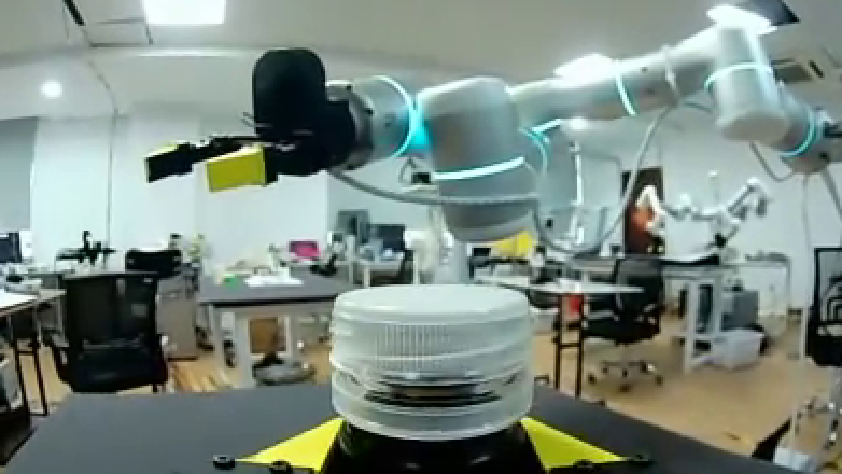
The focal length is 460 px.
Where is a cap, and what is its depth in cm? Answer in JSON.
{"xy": [429, 356], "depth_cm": 8.6}
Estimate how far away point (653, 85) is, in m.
0.61
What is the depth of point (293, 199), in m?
3.42
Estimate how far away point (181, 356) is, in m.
2.61
